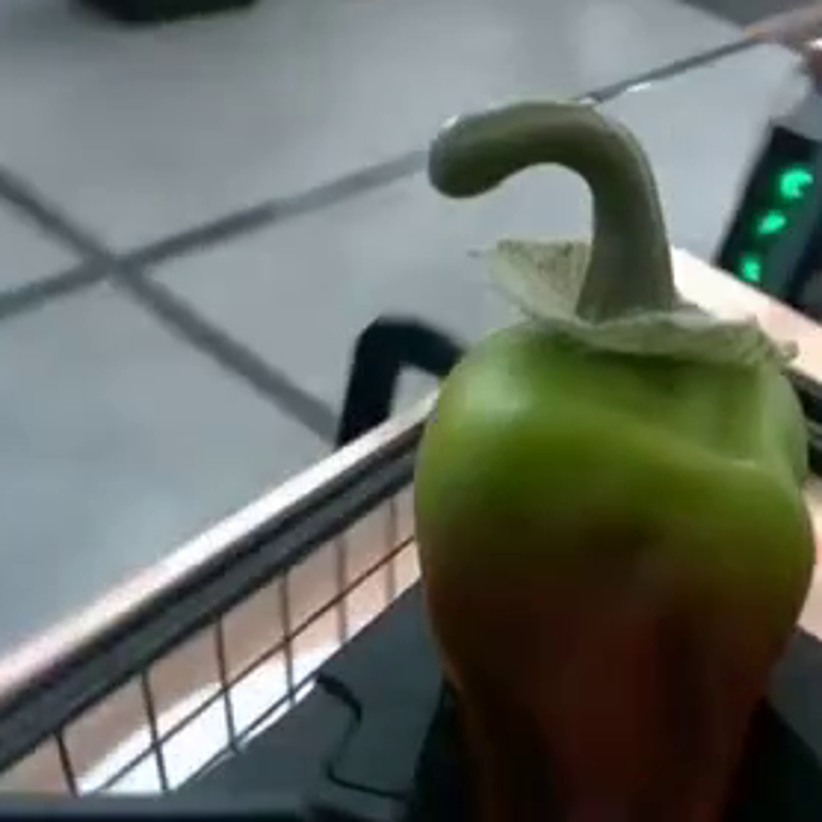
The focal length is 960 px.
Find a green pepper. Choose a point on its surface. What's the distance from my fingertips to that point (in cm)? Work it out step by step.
Where the fingertips would meet: pixel (580, 610), depth ~ 11.0 cm
Green pepper: pixel (613, 480), depth ~ 7.0 cm
Ahead = object depth - fingertip depth = 7.0 - 11.0 = -4.0 cm
Right of the fingertips ~ -0.1 cm
Down from the fingertips ~ -1.6 cm
Straight-line distance = sqrt(ahead**2 + right**2 + down**2) = sqrt((-4.0)**2 + (-0.1)**2 + (-1.6)**2) = 4.3 cm
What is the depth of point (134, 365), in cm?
176.4
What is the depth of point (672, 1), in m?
4.355
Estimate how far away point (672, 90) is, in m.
3.476
